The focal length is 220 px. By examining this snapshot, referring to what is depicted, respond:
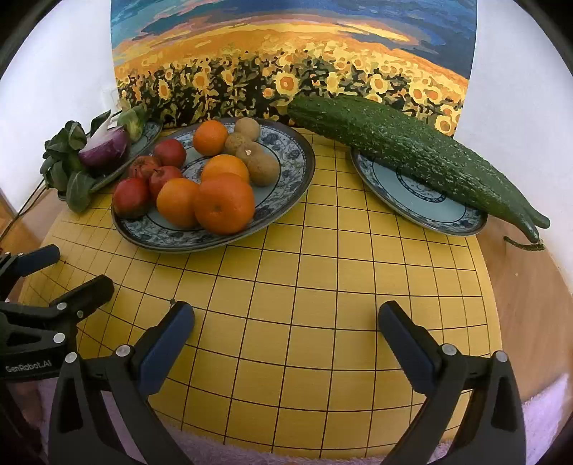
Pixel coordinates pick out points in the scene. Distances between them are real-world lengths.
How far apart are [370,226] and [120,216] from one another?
0.601ft

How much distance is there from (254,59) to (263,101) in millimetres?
58

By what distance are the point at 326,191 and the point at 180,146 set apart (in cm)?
13.3

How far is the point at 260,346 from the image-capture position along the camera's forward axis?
0.103 meters

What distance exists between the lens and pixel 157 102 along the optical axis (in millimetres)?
232

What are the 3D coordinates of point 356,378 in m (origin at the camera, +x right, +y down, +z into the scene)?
(0.035, 0.071, 0.091)

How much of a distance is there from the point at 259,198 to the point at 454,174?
0.155m

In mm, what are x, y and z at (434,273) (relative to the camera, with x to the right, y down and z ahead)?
(101, 24, 126)

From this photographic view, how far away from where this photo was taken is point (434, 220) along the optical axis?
0.147m

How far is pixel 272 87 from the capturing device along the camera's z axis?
213 millimetres

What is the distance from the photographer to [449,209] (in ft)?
0.517

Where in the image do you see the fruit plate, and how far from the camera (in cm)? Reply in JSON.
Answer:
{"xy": [286, 143], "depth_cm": 19.2}

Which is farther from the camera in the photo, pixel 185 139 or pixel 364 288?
pixel 185 139

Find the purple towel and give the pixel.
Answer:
(544, 407)

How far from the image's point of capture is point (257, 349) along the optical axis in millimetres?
102

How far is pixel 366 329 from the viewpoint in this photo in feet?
0.351

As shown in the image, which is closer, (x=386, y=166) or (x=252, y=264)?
(x=252, y=264)

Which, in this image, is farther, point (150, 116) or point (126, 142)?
point (150, 116)

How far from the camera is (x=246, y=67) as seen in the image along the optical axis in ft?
0.640
